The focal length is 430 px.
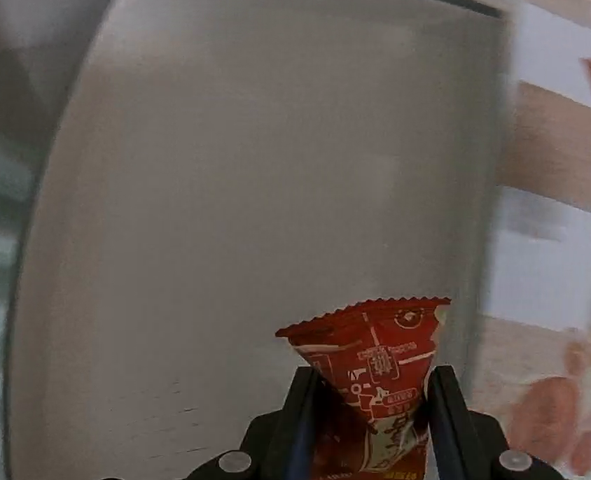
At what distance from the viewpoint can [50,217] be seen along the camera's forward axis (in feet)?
0.666

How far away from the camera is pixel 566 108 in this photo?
0.208 meters

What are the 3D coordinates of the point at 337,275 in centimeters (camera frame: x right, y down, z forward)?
(1.9, 1.7, 20.1)

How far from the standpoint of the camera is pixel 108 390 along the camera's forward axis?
0.663 feet

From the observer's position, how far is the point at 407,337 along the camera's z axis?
0.099 metres

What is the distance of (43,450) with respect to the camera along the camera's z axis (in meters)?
0.196

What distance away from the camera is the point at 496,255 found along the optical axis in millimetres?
200

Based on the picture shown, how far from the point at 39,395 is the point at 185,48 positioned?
21.1 centimetres

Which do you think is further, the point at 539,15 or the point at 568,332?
the point at 539,15

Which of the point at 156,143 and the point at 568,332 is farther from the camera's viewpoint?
the point at 156,143

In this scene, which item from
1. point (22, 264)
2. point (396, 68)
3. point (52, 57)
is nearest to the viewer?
point (22, 264)

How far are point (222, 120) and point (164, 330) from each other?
0.110 metres

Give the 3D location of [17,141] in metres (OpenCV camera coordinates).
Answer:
(-0.190, -0.068, 0.242)

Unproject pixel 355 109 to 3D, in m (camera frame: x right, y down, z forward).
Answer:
(0.029, -0.068, 0.215)

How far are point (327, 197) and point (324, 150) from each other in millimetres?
25

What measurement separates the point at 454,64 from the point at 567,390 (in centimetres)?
19.0

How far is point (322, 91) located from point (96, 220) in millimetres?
138

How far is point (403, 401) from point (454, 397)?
13mm

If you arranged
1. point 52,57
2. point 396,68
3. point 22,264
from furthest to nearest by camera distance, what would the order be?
point 52,57 > point 396,68 > point 22,264

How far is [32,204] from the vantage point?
19.0 cm

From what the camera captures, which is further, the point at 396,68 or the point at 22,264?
the point at 396,68

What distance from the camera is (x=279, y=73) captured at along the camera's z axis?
0.728 ft

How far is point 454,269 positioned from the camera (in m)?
0.197
